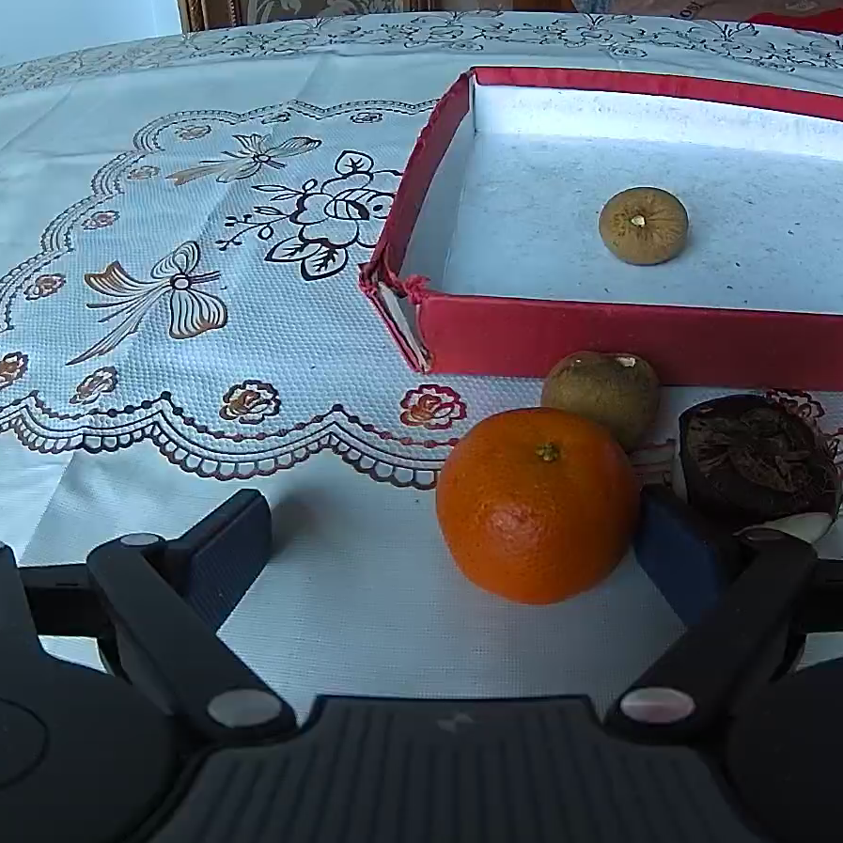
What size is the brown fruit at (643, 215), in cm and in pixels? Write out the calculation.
Actual span ≈ 2.7 cm
Endpoints: (643, 187), (643, 264)
Span in pixels = 264 - 187 = 77 px
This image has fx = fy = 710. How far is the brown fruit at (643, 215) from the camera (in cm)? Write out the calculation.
Distance from the camera = focal length × actual span / span in pixels = 710 × 2.7 / 77 = 24.9 cm
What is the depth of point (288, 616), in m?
0.143
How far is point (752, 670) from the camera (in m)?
0.068
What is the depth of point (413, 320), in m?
0.188
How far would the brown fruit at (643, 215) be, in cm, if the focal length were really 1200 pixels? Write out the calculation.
Distance from the camera = focal length × actual span / span in pixels = 1200 × 2.7 / 77 = 42.1 cm
